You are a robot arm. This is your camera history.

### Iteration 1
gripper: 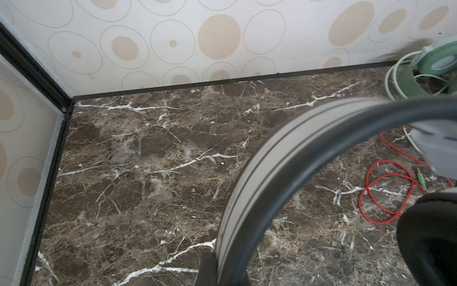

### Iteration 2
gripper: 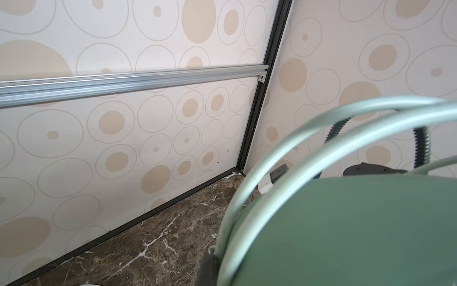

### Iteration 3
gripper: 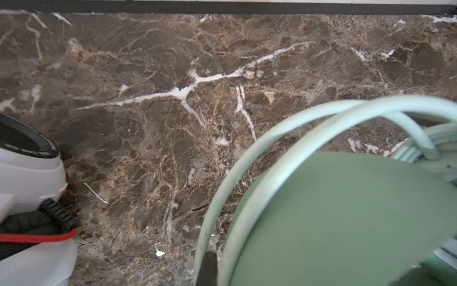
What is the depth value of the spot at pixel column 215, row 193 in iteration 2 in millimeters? 782
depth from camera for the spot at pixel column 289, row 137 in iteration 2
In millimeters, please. 83
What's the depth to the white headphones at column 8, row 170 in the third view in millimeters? 105
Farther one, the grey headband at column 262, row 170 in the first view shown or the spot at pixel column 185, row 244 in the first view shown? spot at pixel column 185, row 244 in the first view shown
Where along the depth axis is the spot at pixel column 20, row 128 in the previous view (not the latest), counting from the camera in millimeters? 347
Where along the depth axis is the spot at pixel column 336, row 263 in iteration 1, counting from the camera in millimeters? 357
